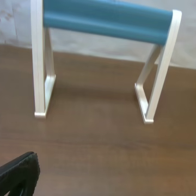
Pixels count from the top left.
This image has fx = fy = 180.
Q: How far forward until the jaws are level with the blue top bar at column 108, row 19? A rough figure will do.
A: Approximately 0.32 m
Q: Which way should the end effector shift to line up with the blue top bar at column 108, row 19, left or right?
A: Left
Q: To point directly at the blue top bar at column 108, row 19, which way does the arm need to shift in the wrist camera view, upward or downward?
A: Up
